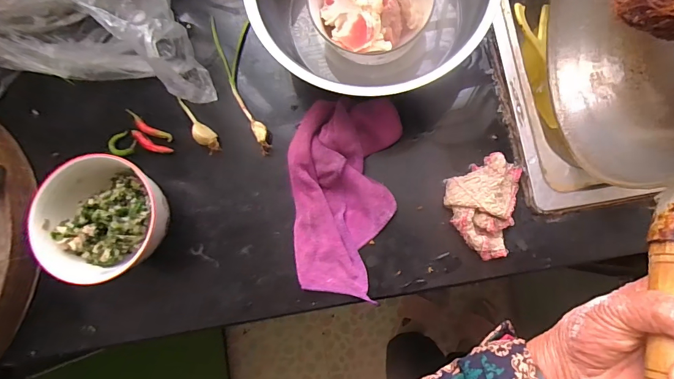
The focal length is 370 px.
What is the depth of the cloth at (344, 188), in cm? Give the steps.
Edge pixels: (346, 100), (332, 293)
Physical size ≈ 22.4 cm
Size in pixels = sqrt((346 - 332)^2 + (293 - 100)^2) = 194 px
Distance = focal length * physical size / size in pixels = 370 * 22.4 / 194 = 42.7 cm
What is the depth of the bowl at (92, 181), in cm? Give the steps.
Edge pixels: (27, 219), (169, 219)
Physical size ≈ 15.8 cm
Size in pixels = 169 - 27 = 142 px
Distance = focal length * physical size / size in pixels = 370 * 15.8 / 142 = 41.2 cm
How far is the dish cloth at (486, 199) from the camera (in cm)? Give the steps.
Edge pixels: (486, 155), (486, 261)
Physical size ≈ 11.9 cm
Size in pixels = 261 - 155 = 106 px
Distance = focal length * physical size / size in pixels = 370 * 11.9 / 106 = 41.5 cm
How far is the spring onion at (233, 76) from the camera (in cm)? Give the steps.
Edge pixels: (243, 25), (267, 155)
Physical size ≈ 16.8 cm
Size in pixels = sqrt((267 - 243)^2 + (155 - 25)^2) = 132 px
Distance = focal length * physical size / size in pixels = 370 * 16.8 / 132 = 47.1 cm
